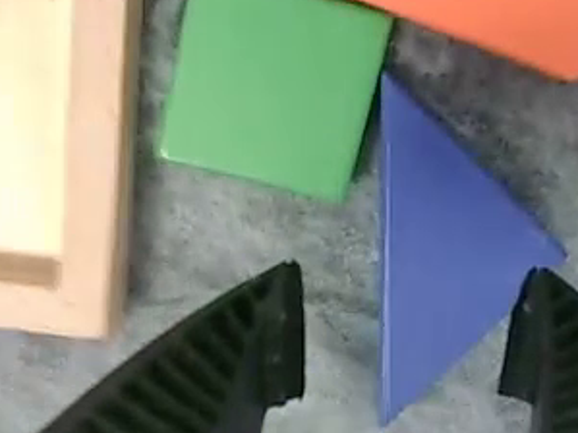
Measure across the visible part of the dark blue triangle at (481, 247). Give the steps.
Real size: about 3.3 cm
Edges: (379, 247), (559, 247)
Apparent size = 559 - 379 = 180 px
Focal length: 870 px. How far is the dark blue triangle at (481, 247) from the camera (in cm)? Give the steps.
Depth = focal length * real size / apparent size = 870 * 3.3 / 180 = 15.9 cm
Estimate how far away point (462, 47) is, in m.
0.161
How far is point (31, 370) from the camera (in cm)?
17.9
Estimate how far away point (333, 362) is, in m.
0.175
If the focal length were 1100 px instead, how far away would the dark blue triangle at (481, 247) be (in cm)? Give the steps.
Depth = focal length * real size / apparent size = 1100 * 3.3 / 180 = 20.2 cm
